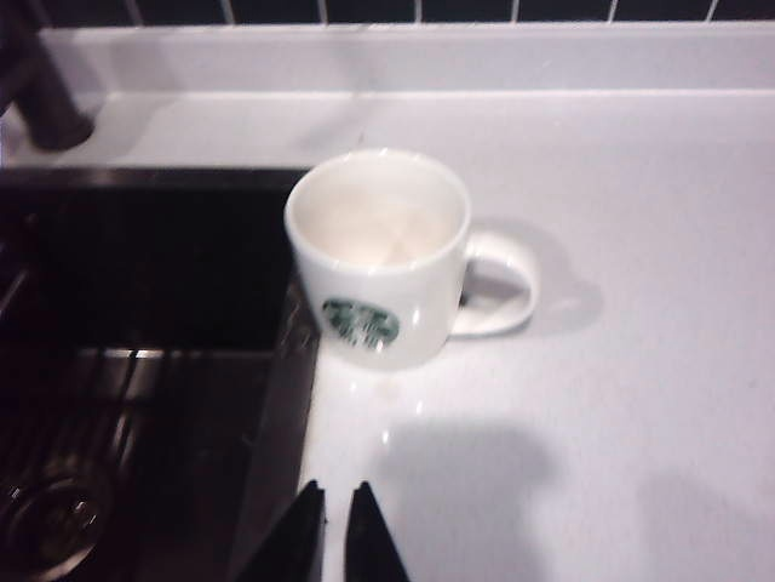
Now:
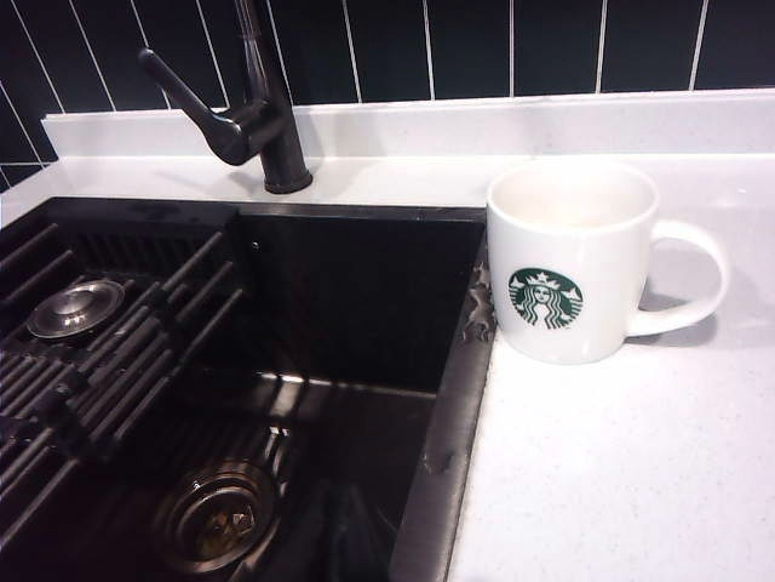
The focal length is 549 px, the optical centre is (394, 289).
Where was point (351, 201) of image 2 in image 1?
[147, 161]
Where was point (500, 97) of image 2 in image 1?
[311, 24]
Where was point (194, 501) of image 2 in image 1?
[18, 508]
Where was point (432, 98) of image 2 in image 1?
[230, 22]
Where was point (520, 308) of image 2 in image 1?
[338, 330]
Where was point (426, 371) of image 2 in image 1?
[265, 334]
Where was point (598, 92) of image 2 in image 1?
[419, 22]
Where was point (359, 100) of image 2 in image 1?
[138, 21]
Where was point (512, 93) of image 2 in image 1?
[325, 20]
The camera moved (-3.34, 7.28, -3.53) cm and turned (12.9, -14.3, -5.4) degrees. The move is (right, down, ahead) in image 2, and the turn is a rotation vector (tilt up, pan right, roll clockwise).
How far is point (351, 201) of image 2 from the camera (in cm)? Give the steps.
Same point in image 1: (147, 161)
Lens distortion: small
With the camera's turn undone = (147, 161) rotated by (-12.9, 14.3, 5.4) degrees = (309, 278)
Shift in y = 278 - 201 = 77 px
Pixels from centre = 278 - 289 = -11 px
Depth = (focal length * move down - pixels from centre * move ahead) / shift = (549 * 7.28 - (-11) * (-3.53)) / 77 = (3996.72 - 38.83) / 77 = 3957.89 / 77 = 51.4 cm
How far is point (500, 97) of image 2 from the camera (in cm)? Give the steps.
Same point in image 1: (311, 24)
Lens distortion: small
With the camera's turn undone = (311, 24) rotated by (-12.9, 14.3, 5.4) degrees = (468, 164)
Shift in y = 164 - 97 = 67 px
Pixels from centre = 164 - 289 = -125 px
Depth = (focal length * move down - pixels from centre * move ahead) / shift = (549 * 7.28 - (-125) * (-3.53)) / 67 = (3996.72 - 441.25) / 67 = 3555.47 / 67 = 53.1 cm
